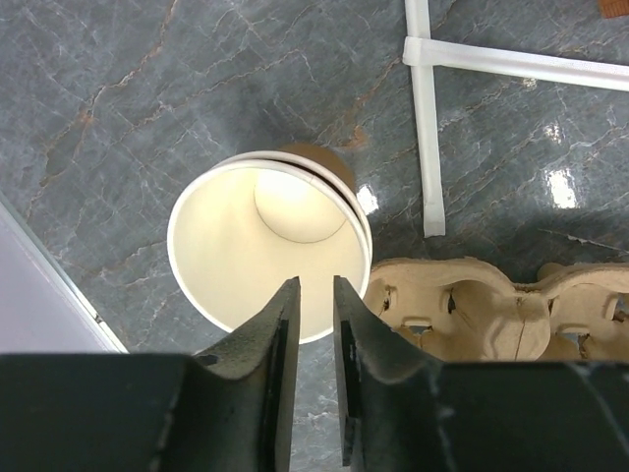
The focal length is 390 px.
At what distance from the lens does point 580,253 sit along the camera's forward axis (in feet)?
0.832

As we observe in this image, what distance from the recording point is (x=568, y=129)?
0.224 meters

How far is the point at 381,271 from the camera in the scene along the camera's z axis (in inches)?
8.79

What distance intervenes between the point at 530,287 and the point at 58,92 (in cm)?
32.3

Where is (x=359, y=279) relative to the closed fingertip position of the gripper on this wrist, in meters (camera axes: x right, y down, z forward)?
(0.019, 0.000, 0.019)

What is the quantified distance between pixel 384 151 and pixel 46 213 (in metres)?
0.260

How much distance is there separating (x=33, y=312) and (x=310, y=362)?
251mm

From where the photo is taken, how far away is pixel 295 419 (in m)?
0.353

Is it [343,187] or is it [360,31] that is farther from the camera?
[360,31]

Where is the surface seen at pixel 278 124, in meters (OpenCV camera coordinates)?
(-0.026, -0.072, 0.245)

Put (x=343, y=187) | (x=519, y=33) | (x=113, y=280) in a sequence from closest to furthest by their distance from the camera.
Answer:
(x=343, y=187) < (x=519, y=33) < (x=113, y=280)

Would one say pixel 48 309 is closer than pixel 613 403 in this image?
No

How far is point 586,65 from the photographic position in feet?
0.684

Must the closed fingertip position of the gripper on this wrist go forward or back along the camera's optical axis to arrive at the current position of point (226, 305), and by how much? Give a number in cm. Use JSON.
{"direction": "forward", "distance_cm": 4.2}

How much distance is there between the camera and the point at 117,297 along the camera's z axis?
1.050 feet

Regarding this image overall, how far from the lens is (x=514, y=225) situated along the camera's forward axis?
0.252 metres

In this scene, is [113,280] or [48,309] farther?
[48,309]

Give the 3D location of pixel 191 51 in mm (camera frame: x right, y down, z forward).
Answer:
(-79, -113, 233)

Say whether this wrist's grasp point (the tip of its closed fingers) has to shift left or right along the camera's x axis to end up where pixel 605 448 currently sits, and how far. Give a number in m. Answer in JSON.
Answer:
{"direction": "right", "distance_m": 0.024}

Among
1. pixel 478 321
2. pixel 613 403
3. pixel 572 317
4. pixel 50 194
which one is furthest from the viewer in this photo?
pixel 50 194

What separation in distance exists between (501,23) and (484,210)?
109 millimetres

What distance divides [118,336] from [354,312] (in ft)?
1.008

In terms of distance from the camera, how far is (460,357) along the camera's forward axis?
26.4cm

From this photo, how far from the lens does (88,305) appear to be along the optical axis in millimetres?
328

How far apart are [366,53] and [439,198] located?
0.099 meters

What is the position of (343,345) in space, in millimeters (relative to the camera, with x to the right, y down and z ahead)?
(5, 25, 89)

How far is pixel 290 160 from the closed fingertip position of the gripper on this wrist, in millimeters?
51
